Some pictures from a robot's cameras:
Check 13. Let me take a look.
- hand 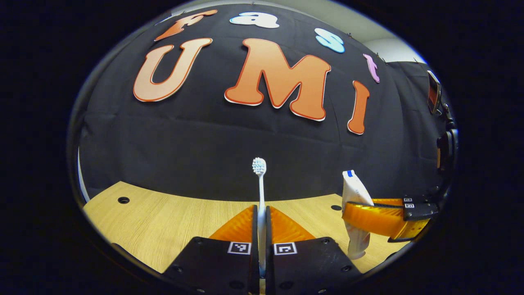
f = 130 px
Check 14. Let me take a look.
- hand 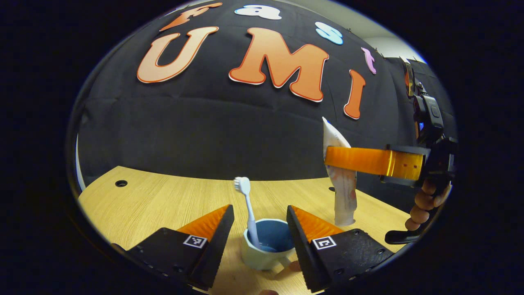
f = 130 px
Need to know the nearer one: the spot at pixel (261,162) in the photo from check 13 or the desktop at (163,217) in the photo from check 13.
The spot at pixel (261,162) in the photo from check 13 is in front.
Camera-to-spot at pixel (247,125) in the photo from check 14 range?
Depth: 45.7 centimetres.
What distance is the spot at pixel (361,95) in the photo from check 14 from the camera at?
It's 56.4 centimetres away.
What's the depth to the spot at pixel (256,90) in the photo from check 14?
41.9 centimetres, roughly.
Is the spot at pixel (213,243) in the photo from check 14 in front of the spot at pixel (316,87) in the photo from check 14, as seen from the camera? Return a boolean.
true
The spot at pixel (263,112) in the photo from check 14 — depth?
The spot at pixel (263,112) in the photo from check 14 sits about 45.6 centimetres away.
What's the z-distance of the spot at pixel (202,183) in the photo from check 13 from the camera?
It's roughly 44.1 centimetres from the lens.
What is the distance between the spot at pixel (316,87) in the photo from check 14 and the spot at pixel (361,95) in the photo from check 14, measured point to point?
My estimate is 39.6 centimetres.
